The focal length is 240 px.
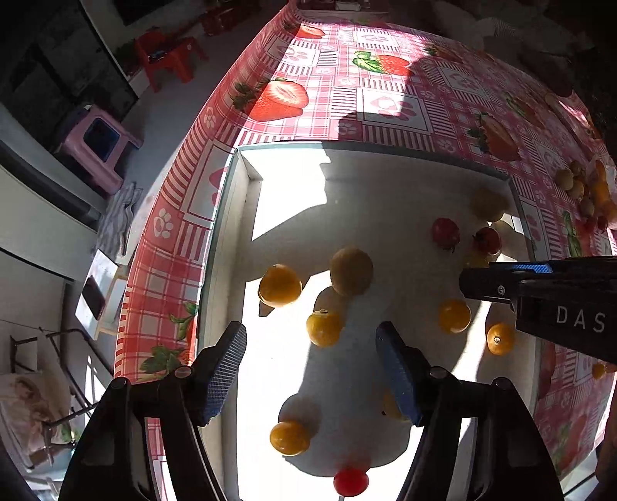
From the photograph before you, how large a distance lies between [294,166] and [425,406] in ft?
0.52

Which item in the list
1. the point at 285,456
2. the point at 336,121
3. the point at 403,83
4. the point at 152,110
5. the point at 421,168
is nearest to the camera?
the point at 285,456

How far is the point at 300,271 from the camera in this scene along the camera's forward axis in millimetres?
149

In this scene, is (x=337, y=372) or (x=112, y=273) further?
(x=112, y=273)

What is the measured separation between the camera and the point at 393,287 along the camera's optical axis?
143mm

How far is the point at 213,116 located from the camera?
15.4cm

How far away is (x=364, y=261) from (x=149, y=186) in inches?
45.88

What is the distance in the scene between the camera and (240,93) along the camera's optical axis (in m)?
0.18

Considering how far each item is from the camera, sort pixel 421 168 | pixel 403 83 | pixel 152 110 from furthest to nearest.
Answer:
pixel 152 110 > pixel 403 83 > pixel 421 168

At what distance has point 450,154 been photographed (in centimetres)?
17.7

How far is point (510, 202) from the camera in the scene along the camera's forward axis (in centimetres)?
13.1

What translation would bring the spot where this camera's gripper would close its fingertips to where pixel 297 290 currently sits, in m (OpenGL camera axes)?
(-0.007, 0.019, -0.002)

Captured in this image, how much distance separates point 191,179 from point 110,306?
2.541 ft

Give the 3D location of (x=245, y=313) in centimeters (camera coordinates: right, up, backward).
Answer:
(-4.1, -3.2, -14.3)

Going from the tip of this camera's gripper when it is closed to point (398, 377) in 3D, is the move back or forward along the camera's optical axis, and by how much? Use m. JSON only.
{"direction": "back", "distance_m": 0.049}

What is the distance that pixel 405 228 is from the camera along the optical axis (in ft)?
0.50

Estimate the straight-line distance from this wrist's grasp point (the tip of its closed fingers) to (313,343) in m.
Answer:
0.01

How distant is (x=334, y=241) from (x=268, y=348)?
3.13 inches

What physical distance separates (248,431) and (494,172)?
25.3cm

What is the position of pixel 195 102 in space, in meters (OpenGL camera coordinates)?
(-0.704, 0.977, -1.085)

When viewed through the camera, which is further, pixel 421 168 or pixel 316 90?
pixel 316 90

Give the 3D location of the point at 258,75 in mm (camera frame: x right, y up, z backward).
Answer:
(-58, 208, -199)

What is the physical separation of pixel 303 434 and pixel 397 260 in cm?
12.1

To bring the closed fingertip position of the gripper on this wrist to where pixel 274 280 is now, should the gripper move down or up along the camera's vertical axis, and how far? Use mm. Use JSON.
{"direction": "up", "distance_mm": 25}

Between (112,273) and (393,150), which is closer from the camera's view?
(393,150)

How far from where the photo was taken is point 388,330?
0.10 meters

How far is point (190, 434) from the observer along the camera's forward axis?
0.05 metres
